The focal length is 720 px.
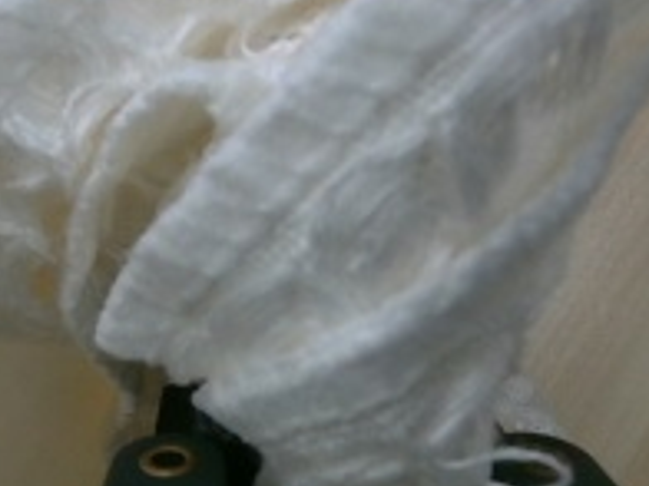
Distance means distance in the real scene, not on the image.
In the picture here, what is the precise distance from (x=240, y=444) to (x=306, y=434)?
1.2cm

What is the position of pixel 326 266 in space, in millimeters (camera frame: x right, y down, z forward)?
(0, 2, 63)

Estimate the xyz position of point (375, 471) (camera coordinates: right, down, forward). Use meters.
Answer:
(0.005, 0.021, 0.066)

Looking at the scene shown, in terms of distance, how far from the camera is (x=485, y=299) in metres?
0.063

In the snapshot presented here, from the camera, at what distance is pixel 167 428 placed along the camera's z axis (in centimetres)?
8.2

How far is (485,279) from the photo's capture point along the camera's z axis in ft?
0.203

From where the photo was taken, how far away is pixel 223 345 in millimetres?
68

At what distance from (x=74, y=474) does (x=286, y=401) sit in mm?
121

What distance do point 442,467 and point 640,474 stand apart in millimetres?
110

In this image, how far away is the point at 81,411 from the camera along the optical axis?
0.540 ft

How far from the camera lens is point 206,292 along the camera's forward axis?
0.217 ft

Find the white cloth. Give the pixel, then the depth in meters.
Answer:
[329, 229], 0.062 meters

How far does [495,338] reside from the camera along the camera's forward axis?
0.215 ft

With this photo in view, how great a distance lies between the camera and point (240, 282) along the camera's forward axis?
65 mm
